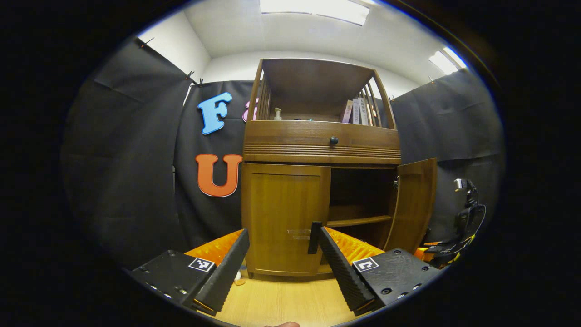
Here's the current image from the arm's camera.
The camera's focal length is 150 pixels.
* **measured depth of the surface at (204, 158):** 0.768 meters.
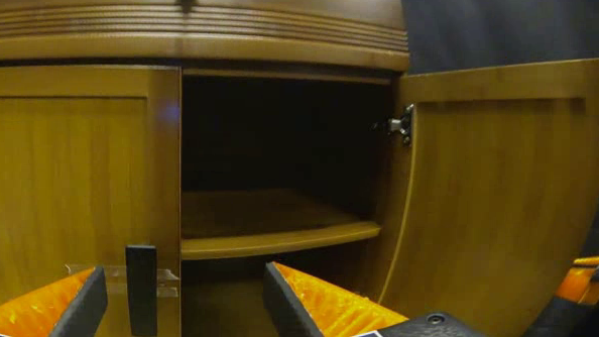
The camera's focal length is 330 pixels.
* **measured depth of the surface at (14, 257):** 0.228 meters.
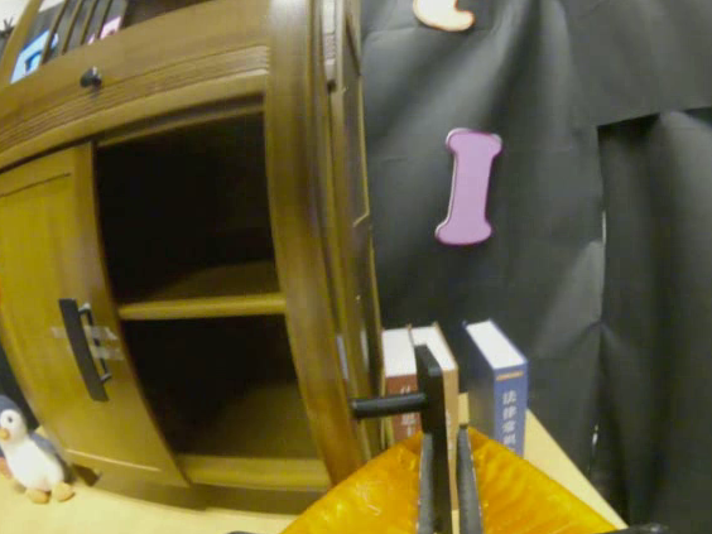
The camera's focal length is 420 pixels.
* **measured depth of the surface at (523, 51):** 0.981 meters.
